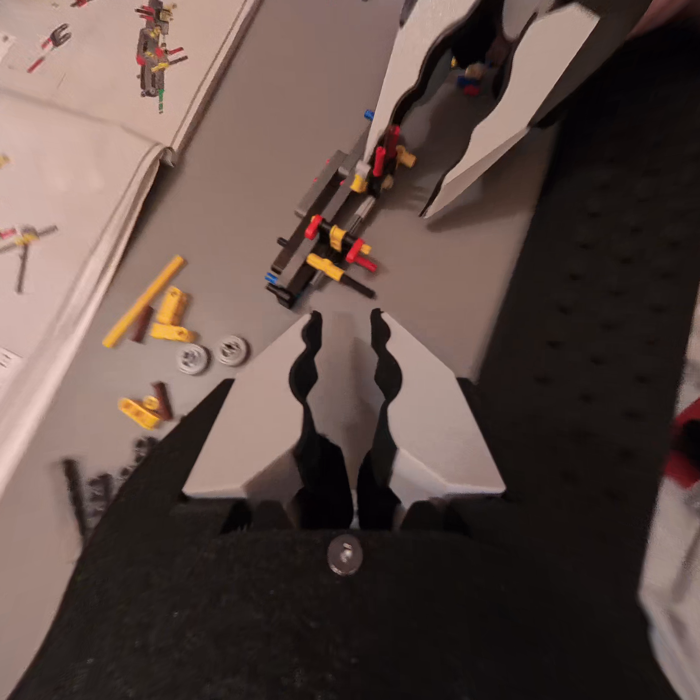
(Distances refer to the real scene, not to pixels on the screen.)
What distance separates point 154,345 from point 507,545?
0.204 m

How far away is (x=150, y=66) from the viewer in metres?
0.220

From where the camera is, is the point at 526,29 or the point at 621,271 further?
the point at 621,271

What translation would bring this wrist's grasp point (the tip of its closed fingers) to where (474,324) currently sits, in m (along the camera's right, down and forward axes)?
(0.079, -0.002, 0.033)

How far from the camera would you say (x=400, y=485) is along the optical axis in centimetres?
7.2

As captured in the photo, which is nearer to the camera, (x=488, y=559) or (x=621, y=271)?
(x=488, y=559)

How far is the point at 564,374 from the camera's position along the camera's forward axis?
0.159 m

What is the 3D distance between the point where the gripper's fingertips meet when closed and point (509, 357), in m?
0.093

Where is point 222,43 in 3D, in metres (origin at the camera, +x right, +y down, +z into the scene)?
(-0.098, -0.235, 0.225)

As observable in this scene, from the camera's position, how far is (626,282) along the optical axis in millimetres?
168

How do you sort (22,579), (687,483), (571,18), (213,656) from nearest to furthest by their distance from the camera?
(213,656) → (571,18) → (22,579) → (687,483)

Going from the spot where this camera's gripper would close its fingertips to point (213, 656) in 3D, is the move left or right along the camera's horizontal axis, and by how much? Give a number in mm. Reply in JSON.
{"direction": "left", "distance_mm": 18}

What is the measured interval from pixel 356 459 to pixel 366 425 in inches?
0.79

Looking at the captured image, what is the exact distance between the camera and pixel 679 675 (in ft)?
0.614

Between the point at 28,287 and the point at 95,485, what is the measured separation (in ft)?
0.444

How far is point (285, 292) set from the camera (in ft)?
0.589

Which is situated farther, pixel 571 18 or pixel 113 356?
pixel 113 356

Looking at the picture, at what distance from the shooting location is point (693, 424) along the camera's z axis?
17.6 cm

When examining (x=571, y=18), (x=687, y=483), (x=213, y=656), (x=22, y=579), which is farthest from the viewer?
(x=687, y=483)

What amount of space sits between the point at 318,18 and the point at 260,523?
0.349 meters

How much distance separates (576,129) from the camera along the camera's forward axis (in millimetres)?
198

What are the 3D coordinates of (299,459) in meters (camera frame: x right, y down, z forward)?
(-0.012, 0.026, 0.070)

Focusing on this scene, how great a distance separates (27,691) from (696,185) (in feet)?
1.070

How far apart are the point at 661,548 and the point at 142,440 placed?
31.9 centimetres

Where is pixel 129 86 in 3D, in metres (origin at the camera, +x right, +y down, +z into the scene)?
(-0.163, -0.195, 0.217)

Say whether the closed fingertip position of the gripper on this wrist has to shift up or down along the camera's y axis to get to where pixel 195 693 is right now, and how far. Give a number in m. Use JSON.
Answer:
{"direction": "down", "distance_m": 0.057}

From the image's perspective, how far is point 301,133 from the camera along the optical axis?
21.4 cm
